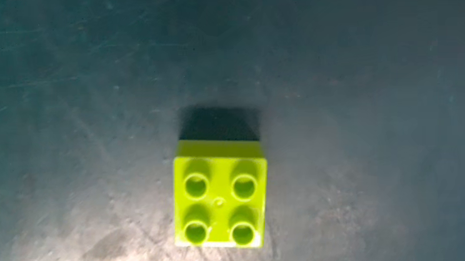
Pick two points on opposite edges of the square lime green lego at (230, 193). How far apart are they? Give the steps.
Physical size ≈ 3.1 cm
Edges: (174, 193), (265, 194)
Size in pixels = √((265 - 174)² + (194 - 193)²) = 91 px
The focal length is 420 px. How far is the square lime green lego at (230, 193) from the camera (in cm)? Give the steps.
Distance = focal length × physical size / size in pixels = 420 × 3.1 / 91 = 14.3 cm
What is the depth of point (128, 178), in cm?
16.7
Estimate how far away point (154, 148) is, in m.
0.164
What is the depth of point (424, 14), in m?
0.148
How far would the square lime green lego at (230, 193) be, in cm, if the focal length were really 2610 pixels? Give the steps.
Distance = focal length × physical size / size in pixels = 2610 × 3.1 / 91 = 88.9 cm
